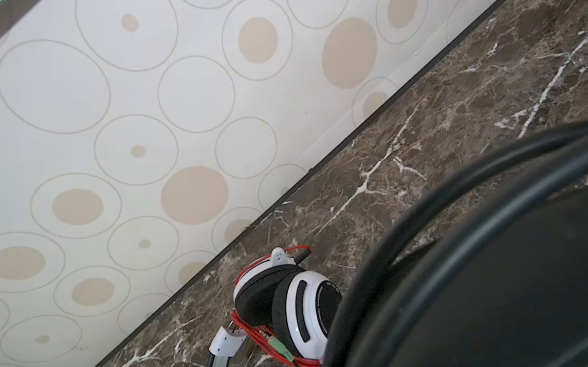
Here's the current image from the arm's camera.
1. How much distance lies between the spot at pixel (138,126) and the spot at pixel (275,20), point to point (cm)?
That's roughly 23.1 centimeters.
2. What's the distance to the spot at pixel (365,143) from the camera position (cm)?
That's 58.0 centimeters.
3. The spot at pixel (31,307) farther than the spot at pixel (51,0) by (cm)?
16.8 centimeters farther.
4. Is the spot at pixel (138,126) in front of the spot at pixel (28,60), as seen from the camera? True or false?
False
5. does the spot at pixel (275,20) exceed 30 centimeters in distance from the camera
True or false?
True
